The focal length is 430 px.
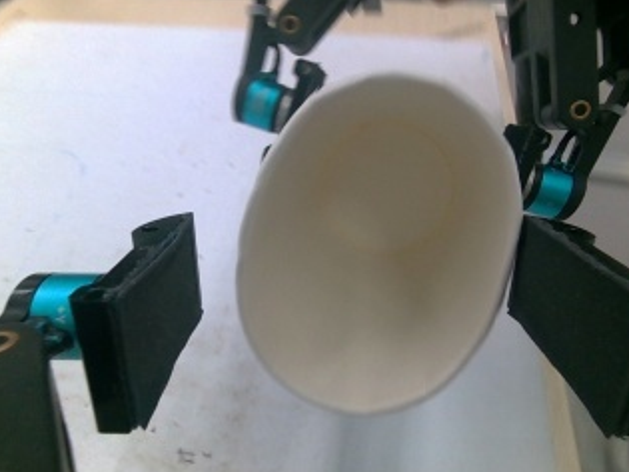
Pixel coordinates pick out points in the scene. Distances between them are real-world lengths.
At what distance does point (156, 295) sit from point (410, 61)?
0.375 m

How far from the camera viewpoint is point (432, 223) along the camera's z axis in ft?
0.351

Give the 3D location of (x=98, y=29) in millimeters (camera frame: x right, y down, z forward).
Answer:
(-229, -220, 455)

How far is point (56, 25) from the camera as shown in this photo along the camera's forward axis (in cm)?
46.3

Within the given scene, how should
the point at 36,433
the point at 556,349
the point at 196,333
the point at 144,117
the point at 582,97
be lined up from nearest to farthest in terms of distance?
the point at 36,433
the point at 556,349
the point at 582,97
the point at 196,333
the point at 144,117

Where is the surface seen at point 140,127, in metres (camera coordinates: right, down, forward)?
(-0.139, -0.087, 0.345)

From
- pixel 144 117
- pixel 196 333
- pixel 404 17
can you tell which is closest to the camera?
pixel 196 333

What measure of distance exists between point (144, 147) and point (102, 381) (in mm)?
292

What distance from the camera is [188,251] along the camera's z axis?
9.3 cm

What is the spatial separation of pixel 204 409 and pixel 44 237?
0.163 meters

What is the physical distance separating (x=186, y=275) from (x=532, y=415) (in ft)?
0.601

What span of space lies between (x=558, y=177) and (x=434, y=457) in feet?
0.438

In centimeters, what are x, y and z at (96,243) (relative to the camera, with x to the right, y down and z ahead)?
(-13.8, 0.4, 27.2)

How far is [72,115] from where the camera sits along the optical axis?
36.0cm

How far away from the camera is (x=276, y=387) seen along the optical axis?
21.2cm

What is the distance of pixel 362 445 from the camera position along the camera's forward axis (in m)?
0.195

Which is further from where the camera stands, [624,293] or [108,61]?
[108,61]

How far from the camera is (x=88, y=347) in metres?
0.068

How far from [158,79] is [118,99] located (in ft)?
0.133

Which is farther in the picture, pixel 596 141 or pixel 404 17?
pixel 404 17

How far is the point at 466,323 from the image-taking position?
0.095 metres

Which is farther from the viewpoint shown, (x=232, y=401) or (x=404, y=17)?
(x=404, y=17)

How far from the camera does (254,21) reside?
124mm
